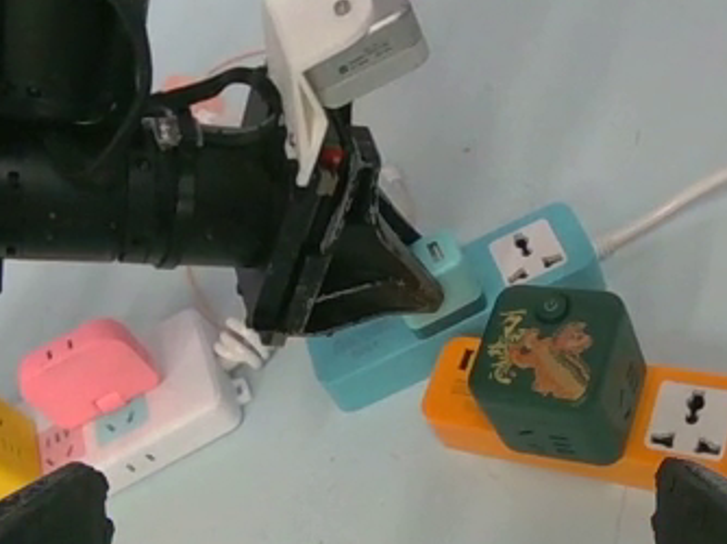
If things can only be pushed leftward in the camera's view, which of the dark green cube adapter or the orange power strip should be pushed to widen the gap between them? The dark green cube adapter.
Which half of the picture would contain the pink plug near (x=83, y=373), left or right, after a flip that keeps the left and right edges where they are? Left.
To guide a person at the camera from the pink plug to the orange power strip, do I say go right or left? Right.
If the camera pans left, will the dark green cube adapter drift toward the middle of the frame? No.
